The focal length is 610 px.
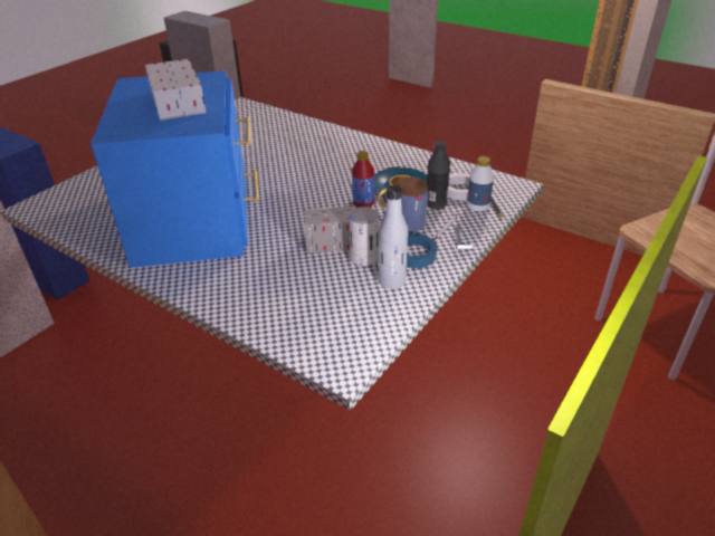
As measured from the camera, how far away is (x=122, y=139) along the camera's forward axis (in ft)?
4.004

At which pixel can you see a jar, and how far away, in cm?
(413, 202), 142.9 cm

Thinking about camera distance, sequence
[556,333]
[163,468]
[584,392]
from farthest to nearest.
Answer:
[556,333] > [163,468] > [584,392]

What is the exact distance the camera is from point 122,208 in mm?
1298

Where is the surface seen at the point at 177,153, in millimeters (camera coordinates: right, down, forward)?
(-368, -233, 1243)

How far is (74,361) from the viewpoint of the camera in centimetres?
246.7

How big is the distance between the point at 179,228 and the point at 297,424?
108.5 cm

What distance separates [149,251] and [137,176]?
19.0cm

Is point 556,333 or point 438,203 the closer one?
point 438,203

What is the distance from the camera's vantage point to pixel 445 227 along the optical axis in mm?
1487

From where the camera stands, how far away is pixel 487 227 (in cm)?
149.4

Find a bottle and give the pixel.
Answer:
(392, 242)

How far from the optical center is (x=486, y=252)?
144.6cm

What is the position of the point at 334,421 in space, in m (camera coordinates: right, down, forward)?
(-0.083, 0.556, 2.206)

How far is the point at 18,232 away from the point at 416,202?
6.519 ft

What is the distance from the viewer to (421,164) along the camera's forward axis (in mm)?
1757

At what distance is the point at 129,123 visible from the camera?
1279 millimetres

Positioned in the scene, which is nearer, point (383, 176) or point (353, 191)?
point (353, 191)

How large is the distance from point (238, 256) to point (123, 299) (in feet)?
5.138
